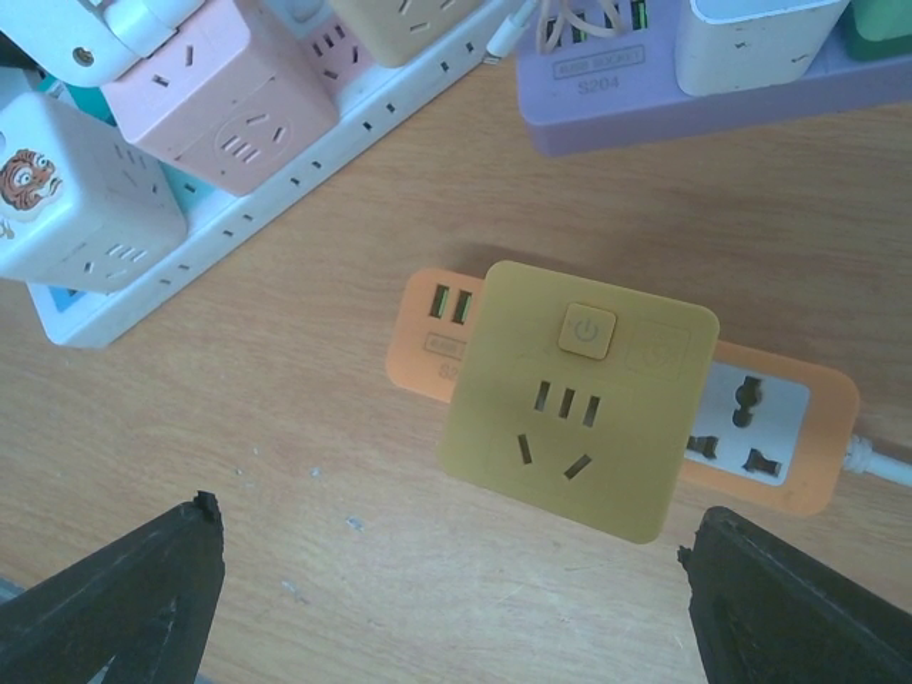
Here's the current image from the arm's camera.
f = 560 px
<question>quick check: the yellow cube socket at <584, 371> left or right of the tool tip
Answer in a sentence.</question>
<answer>Compared with the jaws, the yellow cube socket at <584, 371> is off to the right.</answer>
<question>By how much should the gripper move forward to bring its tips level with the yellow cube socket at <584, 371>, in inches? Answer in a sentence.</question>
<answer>The yellow cube socket at <584, 371> lies ahead of the gripper tips, along the gripper axis, by 2.0 inches.</answer>
